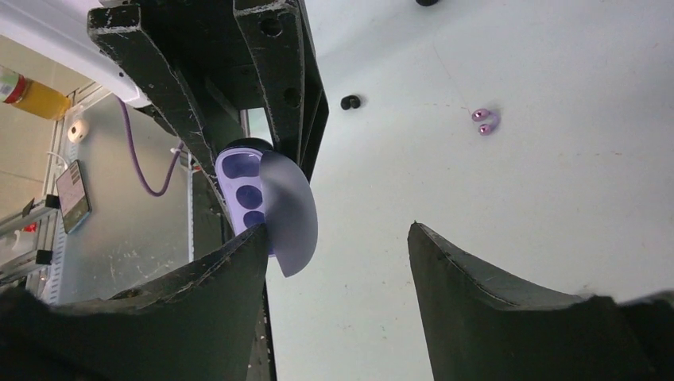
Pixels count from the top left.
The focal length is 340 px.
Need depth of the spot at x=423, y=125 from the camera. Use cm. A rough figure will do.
~42 cm
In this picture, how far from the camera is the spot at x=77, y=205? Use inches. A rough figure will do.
~27 in
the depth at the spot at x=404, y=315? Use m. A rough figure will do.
~0.37 m
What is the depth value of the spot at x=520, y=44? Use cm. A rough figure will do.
~40 cm
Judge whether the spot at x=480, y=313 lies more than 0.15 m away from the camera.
no
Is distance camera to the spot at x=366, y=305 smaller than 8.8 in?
no
